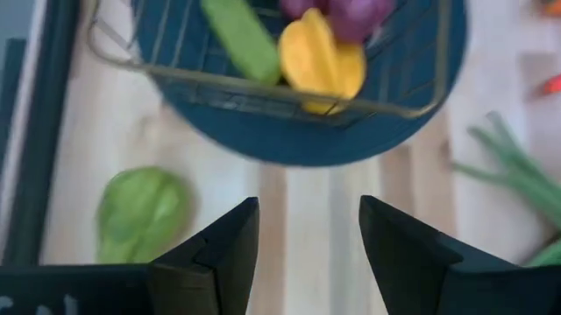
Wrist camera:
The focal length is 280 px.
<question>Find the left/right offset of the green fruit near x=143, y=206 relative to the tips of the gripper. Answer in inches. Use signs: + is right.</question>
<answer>-4.8</answer>
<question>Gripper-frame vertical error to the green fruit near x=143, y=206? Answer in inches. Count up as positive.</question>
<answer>-2.2</answer>
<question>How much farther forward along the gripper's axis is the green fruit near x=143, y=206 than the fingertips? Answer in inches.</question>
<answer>3.9</answer>
